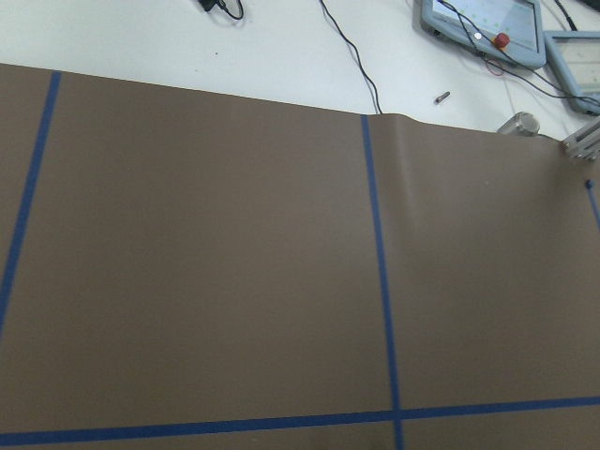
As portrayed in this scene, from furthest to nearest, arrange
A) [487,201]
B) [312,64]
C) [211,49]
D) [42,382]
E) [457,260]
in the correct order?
[312,64], [211,49], [487,201], [457,260], [42,382]

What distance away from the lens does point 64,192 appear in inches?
18.22

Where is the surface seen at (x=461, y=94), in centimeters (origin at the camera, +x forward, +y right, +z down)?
(87.0, 32.2, -26.6)

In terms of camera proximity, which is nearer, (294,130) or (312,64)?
(294,130)

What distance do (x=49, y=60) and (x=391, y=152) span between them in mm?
510

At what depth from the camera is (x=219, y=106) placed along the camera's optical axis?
0.563 metres

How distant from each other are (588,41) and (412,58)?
1.660ft

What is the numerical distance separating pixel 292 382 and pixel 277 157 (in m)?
0.273

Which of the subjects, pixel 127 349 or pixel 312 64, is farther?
pixel 312 64

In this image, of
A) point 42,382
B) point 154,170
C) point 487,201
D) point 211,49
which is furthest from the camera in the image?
point 211,49

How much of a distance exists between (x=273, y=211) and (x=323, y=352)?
0.571ft

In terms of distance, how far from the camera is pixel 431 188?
24.18 inches

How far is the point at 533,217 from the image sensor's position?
653 mm

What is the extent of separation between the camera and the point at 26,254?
0.428 metres

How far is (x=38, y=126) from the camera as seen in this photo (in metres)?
0.482

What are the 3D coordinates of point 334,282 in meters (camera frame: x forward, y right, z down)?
(0.515, 0.040, 0.065)

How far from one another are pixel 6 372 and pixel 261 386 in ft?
0.762

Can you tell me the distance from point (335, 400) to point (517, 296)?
298mm

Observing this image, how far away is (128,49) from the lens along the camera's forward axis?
0.677m

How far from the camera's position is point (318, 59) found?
791mm

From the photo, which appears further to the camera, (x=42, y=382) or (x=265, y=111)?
(x=265, y=111)

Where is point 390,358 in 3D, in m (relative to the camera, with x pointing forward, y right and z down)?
(0.499, 0.103, 0.150)

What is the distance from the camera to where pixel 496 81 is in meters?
0.920
